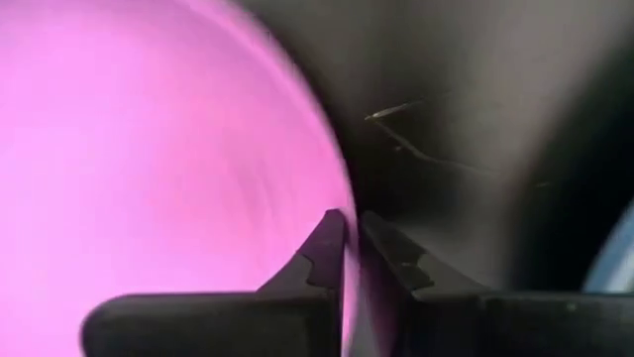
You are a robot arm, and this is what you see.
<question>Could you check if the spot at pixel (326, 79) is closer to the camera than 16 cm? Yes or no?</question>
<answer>Yes</answer>
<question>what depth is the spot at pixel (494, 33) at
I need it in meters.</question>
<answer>About 0.09 m</answer>
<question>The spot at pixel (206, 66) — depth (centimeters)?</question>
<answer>About 11 cm</answer>
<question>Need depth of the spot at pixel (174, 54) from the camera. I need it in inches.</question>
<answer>About 4 in</answer>
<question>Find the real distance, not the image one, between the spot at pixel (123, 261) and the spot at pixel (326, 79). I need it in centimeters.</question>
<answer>About 11 cm</answer>
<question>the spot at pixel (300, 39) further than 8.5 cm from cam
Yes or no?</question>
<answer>Yes</answer>
